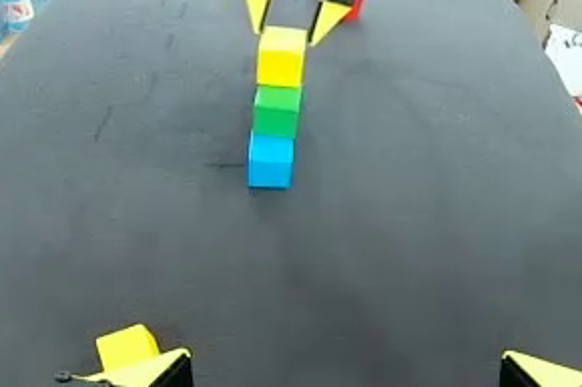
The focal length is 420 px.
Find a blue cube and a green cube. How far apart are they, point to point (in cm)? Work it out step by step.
Blue cube: at (269, 153), depth ≈ 28.9 cm
Green cube: at (277, 105), depth ≈ 27.7 cm
Offset in the image plane ≈ 3.2 cm
Depth offset = 28.9 − 27.7 = 1.2 cm
Total distance = √(offset in the image plane² + depth offset²) = √(3.2² + 1.2²) = 3.4 cm
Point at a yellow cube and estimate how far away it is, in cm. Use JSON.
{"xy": [281, 45], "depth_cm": 26.7}
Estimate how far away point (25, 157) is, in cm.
28.6
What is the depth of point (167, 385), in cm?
9.1
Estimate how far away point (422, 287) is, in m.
0.284
